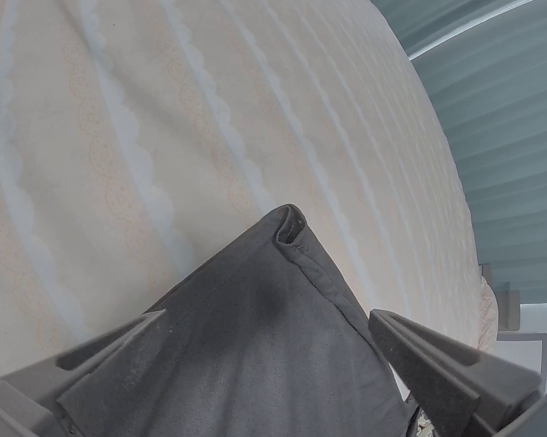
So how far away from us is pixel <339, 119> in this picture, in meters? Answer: around 0.261 m
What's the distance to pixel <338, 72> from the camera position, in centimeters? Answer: around 28.9 cm
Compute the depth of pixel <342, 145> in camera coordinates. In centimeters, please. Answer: around 25.4 cm
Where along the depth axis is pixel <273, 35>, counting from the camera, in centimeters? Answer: around 21.8 cm
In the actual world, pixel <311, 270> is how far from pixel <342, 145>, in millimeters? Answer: around 159 mm
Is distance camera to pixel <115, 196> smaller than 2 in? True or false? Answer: false
